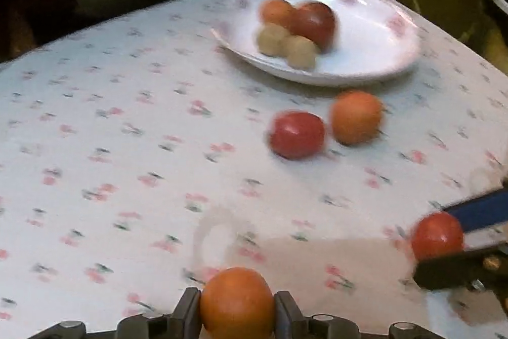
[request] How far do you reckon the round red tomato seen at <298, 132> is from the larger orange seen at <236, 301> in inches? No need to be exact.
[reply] The Euclidean distance from the round red tomato seen at <298, 132> to the larger orange seen at <236, 301> measures 5 in.
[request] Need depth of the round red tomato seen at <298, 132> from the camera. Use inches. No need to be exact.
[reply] From the lens, the round red tomato seen at <298, 132> is about 8 in away.
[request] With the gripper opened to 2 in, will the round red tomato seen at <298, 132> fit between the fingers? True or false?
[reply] true
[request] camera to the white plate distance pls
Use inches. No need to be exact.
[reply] Measured from the camera, the white plate is 12 in away.
